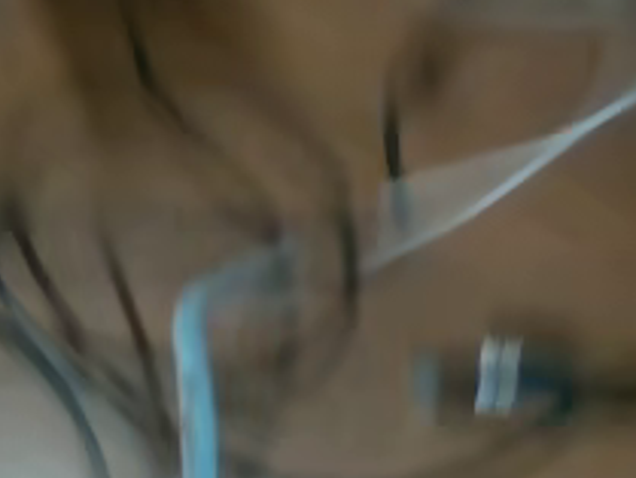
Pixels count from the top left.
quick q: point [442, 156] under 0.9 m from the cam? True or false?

True.

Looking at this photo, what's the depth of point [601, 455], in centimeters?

Looks like 38.8 cm.

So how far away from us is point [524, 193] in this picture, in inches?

15.9 in, roughly.

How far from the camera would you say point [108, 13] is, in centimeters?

Roughly 40.9 cm.

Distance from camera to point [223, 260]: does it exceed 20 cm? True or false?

True.

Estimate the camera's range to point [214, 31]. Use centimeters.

41.0 cm from the camera.

